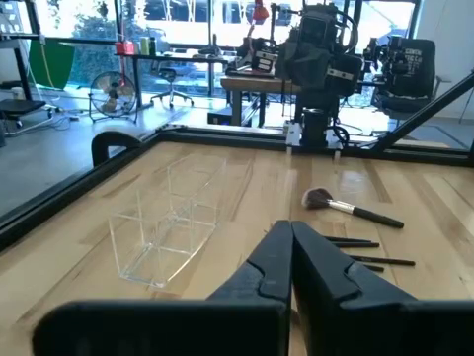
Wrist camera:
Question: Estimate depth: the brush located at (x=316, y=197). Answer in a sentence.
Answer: The distance between the lens and the brush located at (x=316, y=197) is 19.8 in.

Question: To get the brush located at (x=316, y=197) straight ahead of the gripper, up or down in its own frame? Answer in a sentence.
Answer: In the gripper's frame, pointing straight at the brush located at (x=316, y=197) requires the gripper to move down.

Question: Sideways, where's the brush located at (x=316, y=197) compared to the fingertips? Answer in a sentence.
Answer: For the fingers to line up with the brush located at (x=316, y=197), the hand should shift 2.9 in right.

